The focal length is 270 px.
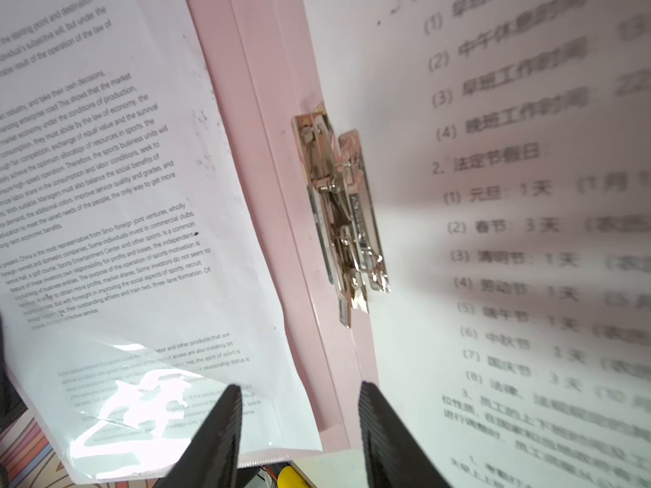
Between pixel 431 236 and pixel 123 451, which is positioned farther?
pixel 123 451

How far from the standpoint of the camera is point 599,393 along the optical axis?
0.299 feet

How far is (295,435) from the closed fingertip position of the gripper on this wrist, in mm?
143

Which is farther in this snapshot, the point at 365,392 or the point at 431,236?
the point at 431,236

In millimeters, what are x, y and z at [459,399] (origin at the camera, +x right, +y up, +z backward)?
(59, -65, -128)

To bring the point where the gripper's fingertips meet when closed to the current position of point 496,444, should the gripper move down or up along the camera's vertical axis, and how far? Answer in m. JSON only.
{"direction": "down", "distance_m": 0.028}

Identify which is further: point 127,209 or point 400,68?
point 127,209

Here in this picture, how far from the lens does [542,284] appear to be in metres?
0.091

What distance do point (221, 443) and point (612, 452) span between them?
4.65 inches

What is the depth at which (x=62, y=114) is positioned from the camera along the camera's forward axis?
142 mm

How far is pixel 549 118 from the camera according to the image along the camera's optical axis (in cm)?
7.6

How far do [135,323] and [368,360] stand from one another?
157 millimetres

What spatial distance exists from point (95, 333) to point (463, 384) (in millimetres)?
229

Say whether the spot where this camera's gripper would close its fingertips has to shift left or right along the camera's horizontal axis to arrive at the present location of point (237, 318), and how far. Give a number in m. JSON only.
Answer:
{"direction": "left", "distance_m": 0.048}

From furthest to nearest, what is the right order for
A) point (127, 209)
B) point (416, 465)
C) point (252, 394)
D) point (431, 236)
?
point (252, 394) → point (127, 209) → point (431, 236) → point (416, 465)

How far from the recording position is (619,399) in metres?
0.088

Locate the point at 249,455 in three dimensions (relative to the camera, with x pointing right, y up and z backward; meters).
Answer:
(-0.061, -0.157, -0.211)

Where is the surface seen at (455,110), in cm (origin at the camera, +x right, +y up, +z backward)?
(3.9, 3.9, -8.9)

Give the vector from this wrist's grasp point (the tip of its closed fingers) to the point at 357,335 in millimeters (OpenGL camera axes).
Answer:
(29, 1, -66)

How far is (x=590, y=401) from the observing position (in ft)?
0.307

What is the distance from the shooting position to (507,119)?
81 mm

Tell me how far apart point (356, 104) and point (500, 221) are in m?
0.065

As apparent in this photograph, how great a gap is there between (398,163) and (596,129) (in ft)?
0.169

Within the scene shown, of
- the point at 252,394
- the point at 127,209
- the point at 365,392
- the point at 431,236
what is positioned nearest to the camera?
the point at 365,392

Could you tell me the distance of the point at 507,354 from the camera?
106 mm

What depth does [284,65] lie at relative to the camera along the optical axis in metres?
0.123

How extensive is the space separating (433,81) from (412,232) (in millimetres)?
50
